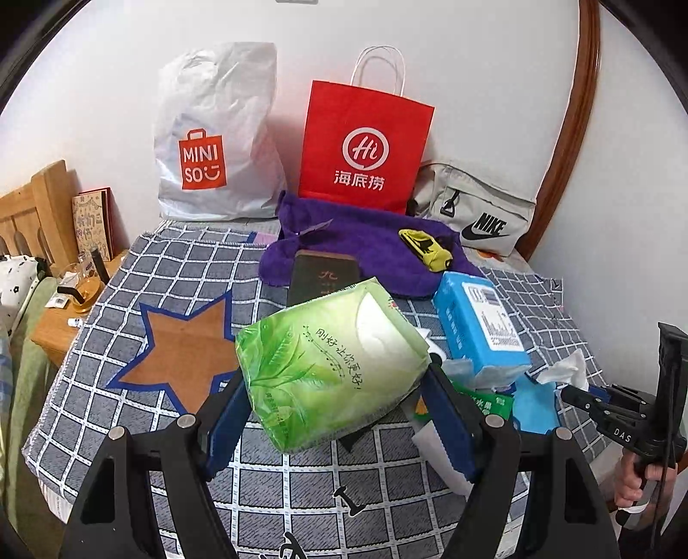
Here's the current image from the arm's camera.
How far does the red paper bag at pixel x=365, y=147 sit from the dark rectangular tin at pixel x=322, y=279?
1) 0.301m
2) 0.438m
1) 0.301m
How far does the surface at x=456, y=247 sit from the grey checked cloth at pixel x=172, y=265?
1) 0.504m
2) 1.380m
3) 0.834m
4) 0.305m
1) 0.504m
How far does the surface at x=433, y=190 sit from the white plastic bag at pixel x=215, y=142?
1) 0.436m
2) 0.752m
1) 0.436m
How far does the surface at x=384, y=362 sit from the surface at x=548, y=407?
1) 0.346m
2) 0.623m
1) 0.346m
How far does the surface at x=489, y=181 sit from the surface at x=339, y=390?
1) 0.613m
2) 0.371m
1) 0.613m
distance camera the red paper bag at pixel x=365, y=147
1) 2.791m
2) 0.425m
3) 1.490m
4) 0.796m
2) 0.425m
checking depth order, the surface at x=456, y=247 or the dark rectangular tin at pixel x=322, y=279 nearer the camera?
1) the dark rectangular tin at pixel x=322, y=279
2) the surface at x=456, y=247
1) the dark rectangular tin at pixel x=322, y=279
